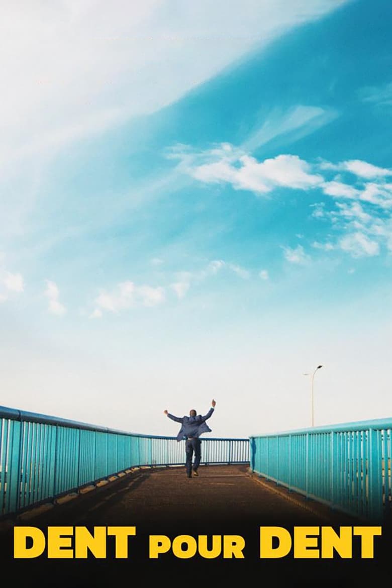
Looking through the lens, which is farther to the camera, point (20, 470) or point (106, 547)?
point (20, 470)

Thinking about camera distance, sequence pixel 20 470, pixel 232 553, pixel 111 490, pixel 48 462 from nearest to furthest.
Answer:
1. pixel 232 553
2. pixel 20 470
3. pixel 48 462
4. pixel 111 490

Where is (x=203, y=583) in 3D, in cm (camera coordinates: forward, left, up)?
(563, -6, -221)

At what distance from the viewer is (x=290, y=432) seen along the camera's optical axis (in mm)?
13766

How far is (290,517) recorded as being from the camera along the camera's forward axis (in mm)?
9727

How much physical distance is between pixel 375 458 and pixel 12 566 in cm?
383

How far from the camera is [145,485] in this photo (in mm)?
16594

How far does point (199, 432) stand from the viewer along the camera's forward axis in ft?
65.6

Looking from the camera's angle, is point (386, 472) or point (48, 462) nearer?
point (386, 472)

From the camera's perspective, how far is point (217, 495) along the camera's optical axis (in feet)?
45.5

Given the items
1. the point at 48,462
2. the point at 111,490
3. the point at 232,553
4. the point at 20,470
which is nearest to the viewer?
the point at 232,553

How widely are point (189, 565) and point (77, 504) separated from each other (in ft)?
17.6

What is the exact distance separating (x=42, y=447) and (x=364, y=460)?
167 inches

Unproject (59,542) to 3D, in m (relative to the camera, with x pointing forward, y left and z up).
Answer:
(7.36, 1.37, -2.48)

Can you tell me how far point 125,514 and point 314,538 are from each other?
3.17m

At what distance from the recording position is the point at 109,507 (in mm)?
10961

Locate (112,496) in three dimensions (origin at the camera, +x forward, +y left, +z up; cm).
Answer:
(1305, 148, -358)

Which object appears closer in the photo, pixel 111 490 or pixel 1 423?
pixel 1 423

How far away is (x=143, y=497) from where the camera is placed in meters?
13.1

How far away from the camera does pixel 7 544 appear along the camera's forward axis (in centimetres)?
709

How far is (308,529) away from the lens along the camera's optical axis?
845 cm

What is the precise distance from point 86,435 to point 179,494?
2097 millimetres

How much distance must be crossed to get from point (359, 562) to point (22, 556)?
3.00 meters
